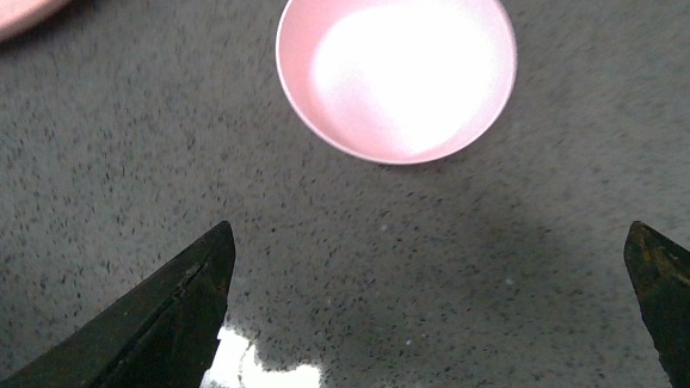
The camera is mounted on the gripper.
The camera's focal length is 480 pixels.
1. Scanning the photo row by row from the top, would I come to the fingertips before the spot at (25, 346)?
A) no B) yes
B) yes
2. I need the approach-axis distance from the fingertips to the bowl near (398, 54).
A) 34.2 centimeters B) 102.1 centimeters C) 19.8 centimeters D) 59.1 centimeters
C) 19.8 centimeters
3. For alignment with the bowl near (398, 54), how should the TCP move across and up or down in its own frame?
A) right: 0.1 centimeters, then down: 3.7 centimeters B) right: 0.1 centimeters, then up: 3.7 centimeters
A) right: 0.1 centimeters, then down: 3.7 centimeters
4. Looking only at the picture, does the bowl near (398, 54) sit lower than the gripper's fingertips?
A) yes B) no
B) no
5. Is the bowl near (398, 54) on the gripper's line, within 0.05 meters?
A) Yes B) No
A) Yes
